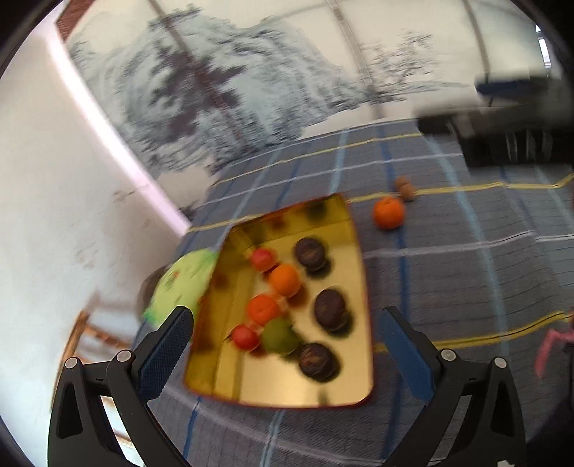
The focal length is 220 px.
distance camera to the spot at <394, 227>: 10 inches
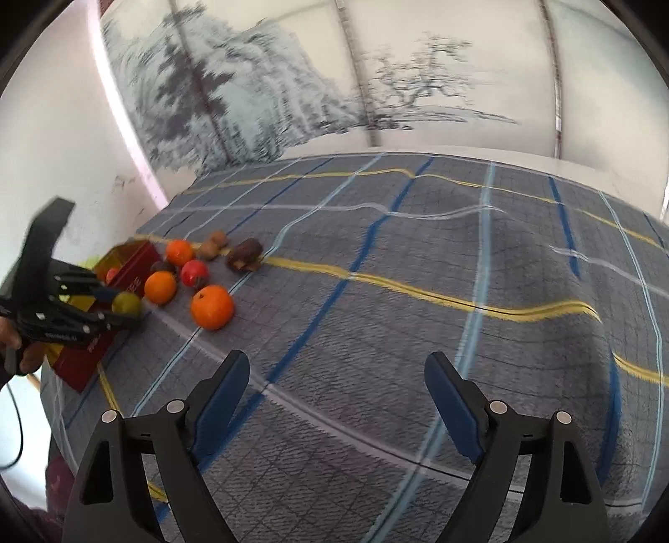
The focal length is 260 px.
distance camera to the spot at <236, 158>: 30 inches
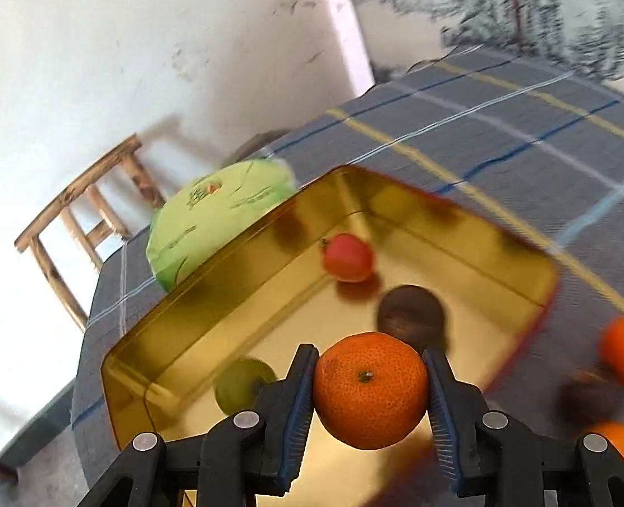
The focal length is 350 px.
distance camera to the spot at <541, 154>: 10 inches
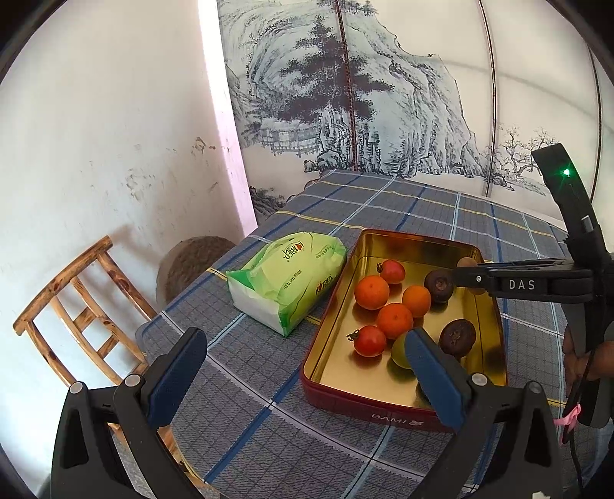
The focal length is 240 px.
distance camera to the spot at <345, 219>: 18 inches
